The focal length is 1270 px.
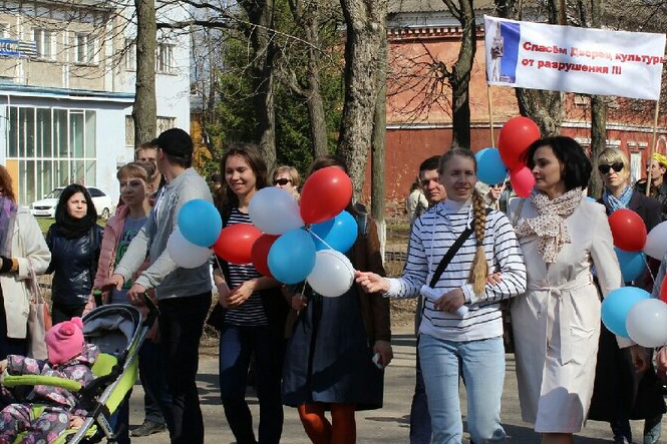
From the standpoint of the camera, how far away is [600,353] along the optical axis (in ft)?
23.7

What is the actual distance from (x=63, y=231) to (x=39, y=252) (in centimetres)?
73

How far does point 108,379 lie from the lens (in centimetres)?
667

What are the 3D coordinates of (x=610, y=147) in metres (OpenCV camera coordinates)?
(2.01, -0.54, 9.18)

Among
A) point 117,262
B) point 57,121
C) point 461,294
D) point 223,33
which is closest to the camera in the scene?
point 461,294

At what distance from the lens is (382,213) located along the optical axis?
23005 mm

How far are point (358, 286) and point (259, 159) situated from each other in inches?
40.2

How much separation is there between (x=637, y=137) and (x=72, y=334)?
48309mm

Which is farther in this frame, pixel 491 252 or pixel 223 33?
pixel 223 33

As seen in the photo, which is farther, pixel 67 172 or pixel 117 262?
pixel 67 172

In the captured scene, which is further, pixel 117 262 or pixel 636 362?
pixel 117 262

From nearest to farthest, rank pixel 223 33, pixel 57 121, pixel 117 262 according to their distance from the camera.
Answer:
pixel 117 262 < pixel 223 33 < pixel 57 121

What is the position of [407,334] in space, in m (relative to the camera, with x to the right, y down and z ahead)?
(0.84, 1.27, 14.46)

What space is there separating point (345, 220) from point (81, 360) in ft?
5.08

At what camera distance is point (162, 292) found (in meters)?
7.04

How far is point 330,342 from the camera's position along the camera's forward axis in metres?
6.49

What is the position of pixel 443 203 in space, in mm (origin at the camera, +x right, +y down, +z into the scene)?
(531, -87, 6111)

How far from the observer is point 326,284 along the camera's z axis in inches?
236

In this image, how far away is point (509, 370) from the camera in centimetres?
1167

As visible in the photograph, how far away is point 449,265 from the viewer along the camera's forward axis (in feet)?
19.5

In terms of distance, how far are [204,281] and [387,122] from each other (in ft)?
134

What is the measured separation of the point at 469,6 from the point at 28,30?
32.0 meters

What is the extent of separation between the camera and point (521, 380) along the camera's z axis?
19.8 feet
